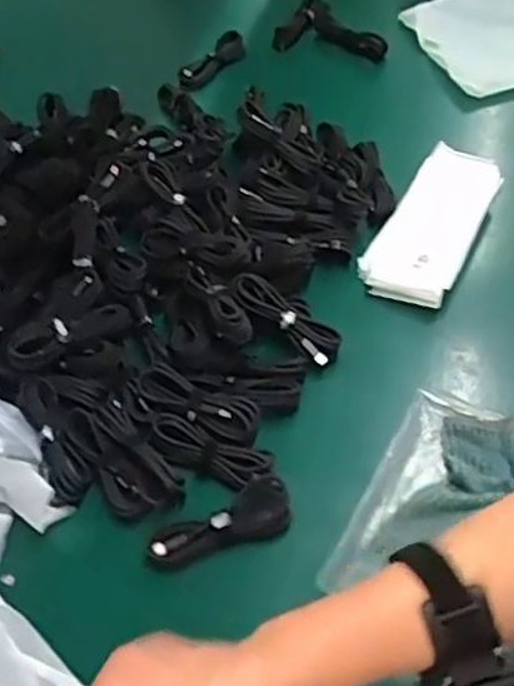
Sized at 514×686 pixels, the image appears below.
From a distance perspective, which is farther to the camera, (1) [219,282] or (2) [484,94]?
(2) [484,94]

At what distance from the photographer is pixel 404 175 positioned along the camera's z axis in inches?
38.82

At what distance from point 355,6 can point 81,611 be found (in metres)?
0.825

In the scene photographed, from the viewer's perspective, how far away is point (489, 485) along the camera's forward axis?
1.880ft

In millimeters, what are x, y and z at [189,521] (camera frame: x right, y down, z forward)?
(-52, 138, 579)

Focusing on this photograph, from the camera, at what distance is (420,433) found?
0.613 metres

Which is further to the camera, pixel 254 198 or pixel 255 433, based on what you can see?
pixel 254 198

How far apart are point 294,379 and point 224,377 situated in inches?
2.43

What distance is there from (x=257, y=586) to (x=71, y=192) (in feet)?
1.389

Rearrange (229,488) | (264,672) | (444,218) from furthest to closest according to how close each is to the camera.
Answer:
(444,218)
(229,488)
(264,672)

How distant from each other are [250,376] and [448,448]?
17.8cm

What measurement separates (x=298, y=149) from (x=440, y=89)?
24.3cm

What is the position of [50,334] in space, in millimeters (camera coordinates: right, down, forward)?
(-181, -7, 656)

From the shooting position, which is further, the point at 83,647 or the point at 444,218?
the point at 444,218

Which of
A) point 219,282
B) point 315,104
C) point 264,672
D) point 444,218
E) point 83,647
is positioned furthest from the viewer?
point 315,104

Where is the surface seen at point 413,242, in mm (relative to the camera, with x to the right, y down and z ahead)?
(154, -99, 716)

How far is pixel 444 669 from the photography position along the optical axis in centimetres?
37.8

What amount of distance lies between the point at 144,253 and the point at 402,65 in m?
0.453

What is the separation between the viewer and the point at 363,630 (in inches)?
14.44

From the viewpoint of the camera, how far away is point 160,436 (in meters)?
0.619

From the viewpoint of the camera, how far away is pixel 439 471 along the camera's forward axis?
595 mm

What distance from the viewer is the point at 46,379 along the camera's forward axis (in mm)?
645

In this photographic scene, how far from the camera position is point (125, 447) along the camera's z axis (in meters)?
0.616
